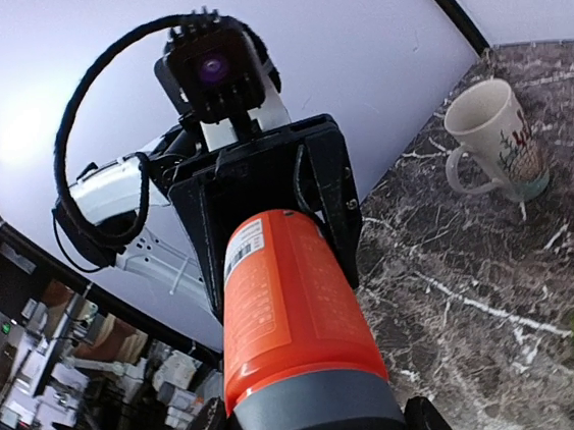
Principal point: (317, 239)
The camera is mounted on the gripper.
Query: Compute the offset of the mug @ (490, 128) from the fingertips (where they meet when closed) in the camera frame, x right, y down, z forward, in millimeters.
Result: (181, -167, 227)
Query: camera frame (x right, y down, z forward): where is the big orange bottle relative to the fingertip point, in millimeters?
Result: (0, -13, -23)
